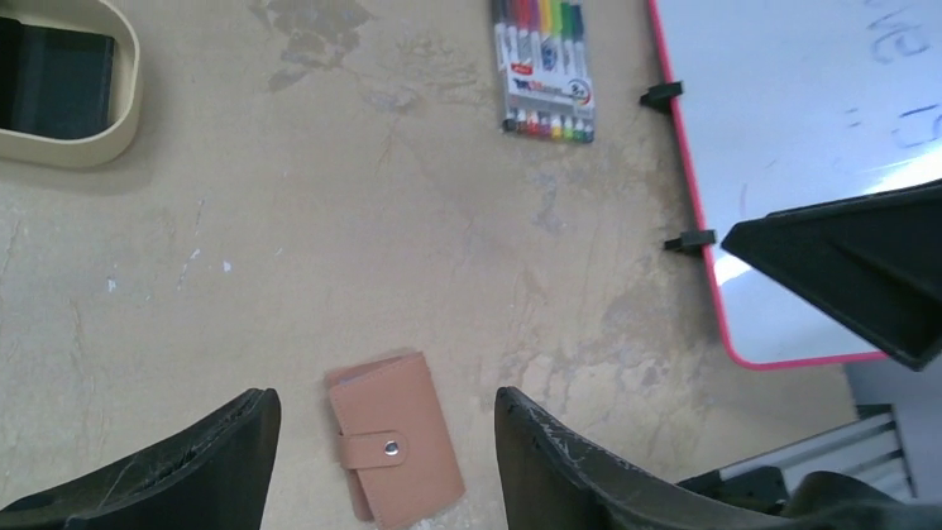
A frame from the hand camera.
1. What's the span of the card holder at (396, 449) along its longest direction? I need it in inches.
4.4 in
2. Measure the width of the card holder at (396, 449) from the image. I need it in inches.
3.1 in
